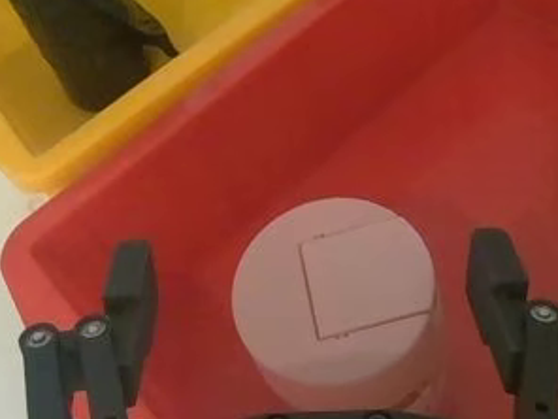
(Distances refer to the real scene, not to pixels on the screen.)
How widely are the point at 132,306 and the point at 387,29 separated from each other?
170 mm

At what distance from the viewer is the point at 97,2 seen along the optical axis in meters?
0.305

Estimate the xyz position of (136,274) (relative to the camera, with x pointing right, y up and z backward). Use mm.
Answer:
(-31, -14, -165)

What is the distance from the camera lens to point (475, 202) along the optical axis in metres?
0.276

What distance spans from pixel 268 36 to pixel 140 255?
0.382 feet

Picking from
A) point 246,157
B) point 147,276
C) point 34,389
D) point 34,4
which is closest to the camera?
point 34,389

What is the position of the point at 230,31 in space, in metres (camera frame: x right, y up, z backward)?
(-0.017, 0.063, -0.257)

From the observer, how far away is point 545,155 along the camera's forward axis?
278 millimetres

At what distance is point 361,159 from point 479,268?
13.3 cm

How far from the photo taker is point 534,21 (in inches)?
12.17

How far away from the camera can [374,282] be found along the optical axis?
0.577 ft

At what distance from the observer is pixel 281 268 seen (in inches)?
7.28

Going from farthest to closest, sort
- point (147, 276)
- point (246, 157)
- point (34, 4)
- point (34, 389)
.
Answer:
point (34, 4), point (246, 157), point (147, 276), point (34, 389)

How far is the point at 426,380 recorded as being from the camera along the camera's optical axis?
0.597ft

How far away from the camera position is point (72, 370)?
14.8cm

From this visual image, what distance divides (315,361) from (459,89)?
6.75 inches

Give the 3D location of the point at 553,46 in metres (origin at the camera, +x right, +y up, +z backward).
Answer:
(0.115, 0.068, -0.303)

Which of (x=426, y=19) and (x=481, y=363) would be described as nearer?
(x=481, y=363)

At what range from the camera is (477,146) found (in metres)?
0.288

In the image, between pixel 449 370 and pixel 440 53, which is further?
pixel 440 53

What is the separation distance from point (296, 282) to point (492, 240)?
0.154ft

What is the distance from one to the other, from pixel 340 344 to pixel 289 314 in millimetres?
15
